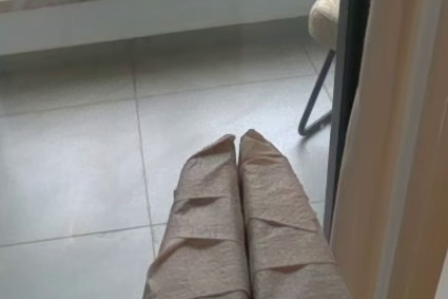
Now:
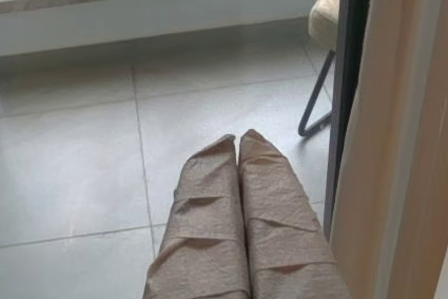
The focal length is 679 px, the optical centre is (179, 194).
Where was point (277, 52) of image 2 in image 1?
[277, 51]
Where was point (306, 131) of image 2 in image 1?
[306, 131]
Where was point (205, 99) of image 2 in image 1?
[204, 99]
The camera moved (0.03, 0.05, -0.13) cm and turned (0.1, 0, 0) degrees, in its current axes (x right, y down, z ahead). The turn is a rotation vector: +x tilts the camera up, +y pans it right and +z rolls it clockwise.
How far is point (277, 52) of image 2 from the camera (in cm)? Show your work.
In image 1: (277, 51)
Lens distortion: small
Without the rotation = (277, 51) rotated by (-0.1, 0, 0) degrees = (277, 52)
Disparity in x = 277 − 277 = 0 px, too small to triangulate
Depth by eye ≈ 207.6 cm
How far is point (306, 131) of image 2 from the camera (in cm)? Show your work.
In image 1: (306, 131)
Lens distortion: small
Without the rotation = (306, 131) rotated by (-0.1, 0, 0) degrees = (306, 132)
Disparity in y = 132 − 131 = 1 px, too small to triangulate
Depth by eye ≈ 182.7 cm
